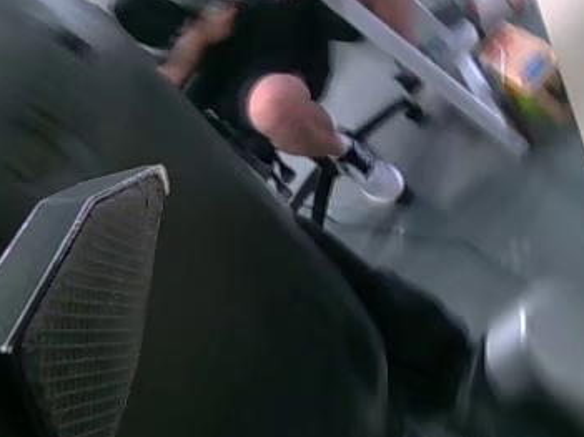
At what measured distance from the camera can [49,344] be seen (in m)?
0.07

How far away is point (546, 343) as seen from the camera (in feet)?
1.29

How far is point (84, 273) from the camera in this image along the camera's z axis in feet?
0.26

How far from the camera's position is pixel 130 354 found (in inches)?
3.63

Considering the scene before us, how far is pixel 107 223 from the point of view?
0.280ft

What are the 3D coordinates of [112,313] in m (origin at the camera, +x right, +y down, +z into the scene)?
(-0.023, 0.012, 0.086)

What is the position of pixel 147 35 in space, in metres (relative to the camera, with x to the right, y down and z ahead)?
(-0.096, -0.122, 0.428)

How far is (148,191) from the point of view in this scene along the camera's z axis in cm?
10.3

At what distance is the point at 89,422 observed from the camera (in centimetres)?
7.8

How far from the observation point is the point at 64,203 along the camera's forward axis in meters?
0.08

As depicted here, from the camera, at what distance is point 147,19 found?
0.42 metres
